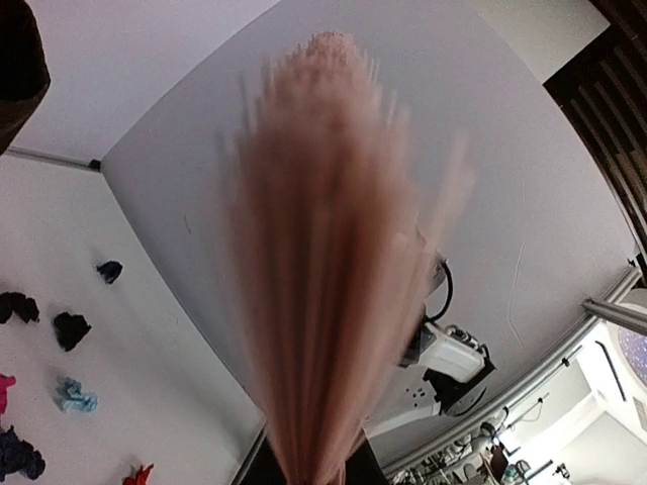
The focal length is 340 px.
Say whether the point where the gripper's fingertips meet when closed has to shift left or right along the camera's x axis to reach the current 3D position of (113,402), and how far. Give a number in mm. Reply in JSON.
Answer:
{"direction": "left", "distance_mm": 278}

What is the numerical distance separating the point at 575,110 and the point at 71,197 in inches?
98.22

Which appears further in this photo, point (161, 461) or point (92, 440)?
point (161, 461)

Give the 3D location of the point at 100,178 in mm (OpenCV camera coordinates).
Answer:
(-520, -142, 723)

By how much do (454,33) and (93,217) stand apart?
886mm

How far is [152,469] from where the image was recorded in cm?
35.6

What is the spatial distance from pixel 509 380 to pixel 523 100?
63.3 centimetres

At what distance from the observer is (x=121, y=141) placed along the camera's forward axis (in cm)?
76.4

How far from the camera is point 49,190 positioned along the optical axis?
0.522m

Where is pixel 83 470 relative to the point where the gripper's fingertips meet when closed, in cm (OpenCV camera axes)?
(-26.6, 21.7, 17.8)

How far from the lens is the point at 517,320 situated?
648 millimetres

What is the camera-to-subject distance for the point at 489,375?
478mm

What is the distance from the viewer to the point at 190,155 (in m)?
0.739

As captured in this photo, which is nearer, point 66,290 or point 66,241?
point 66,290

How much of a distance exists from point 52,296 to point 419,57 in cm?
82.8

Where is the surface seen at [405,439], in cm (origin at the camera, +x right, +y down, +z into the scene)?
(21.3, 46.7, 68.3)

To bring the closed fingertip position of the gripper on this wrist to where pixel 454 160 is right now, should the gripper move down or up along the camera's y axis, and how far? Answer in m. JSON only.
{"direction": "up", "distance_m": 0.211}

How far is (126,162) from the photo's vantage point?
0.762 metres

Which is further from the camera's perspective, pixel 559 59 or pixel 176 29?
pixel 559 59

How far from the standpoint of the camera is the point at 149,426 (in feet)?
1.343

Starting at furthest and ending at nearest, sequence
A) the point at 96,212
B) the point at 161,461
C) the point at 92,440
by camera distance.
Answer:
the point at 96,212 → the point at 161,461 → the point at 92,440

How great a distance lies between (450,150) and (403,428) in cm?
62.2

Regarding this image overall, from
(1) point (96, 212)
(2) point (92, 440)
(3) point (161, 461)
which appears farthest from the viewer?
(1) point (96, 212)

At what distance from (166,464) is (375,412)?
346 mm

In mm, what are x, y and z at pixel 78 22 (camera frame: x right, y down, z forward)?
(-392, -356, 403)

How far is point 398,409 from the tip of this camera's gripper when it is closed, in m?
0.509

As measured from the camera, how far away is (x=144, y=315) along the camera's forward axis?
1.891ft
